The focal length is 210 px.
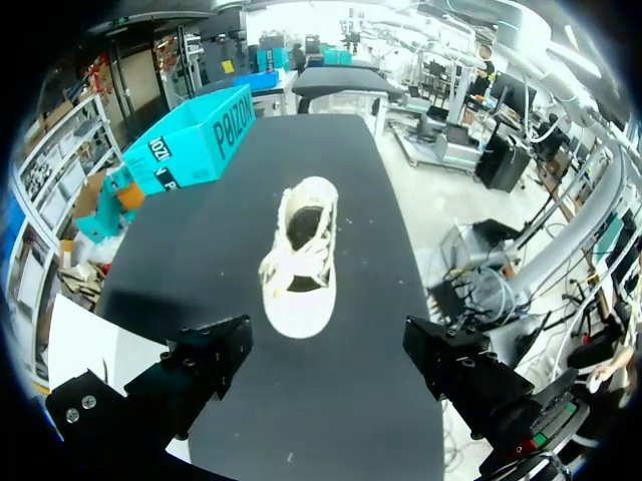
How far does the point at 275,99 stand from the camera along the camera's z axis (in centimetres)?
116.0

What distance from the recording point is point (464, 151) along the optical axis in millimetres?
1565

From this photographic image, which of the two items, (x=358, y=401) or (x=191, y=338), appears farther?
(x=358, y=401)

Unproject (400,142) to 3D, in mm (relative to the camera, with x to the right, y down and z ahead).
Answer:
(781, -1096, 1954)

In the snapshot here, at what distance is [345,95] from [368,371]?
1397 mm

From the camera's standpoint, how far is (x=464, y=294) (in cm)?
91.2

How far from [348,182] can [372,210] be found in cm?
9.4

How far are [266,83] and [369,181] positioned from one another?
130.7cm

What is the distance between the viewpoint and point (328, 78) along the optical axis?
1.218 meters

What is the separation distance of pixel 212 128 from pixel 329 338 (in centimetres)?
48.9

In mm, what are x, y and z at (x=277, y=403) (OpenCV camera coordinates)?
(-63, 200, 213)

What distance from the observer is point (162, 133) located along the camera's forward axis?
0.482 meters

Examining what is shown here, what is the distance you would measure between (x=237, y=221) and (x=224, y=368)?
1.147ft

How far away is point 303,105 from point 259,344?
1.365 metres

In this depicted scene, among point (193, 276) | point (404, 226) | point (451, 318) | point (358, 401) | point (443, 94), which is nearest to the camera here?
point (358, 401)

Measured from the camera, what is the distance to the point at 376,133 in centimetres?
137.3

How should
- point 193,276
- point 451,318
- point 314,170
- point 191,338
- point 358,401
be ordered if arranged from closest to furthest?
point 191,338 < point 358,401 < point 193,276 < point 314,170 < point 451,318

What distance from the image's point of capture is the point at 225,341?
0.073 meters

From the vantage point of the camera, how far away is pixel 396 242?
0.361 metres

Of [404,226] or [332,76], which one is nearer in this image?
[404,226]

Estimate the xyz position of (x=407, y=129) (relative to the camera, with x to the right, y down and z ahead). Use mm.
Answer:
(970, -1399, 2133)

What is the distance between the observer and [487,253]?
86.2 cm

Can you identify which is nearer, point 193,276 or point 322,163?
point 193,276
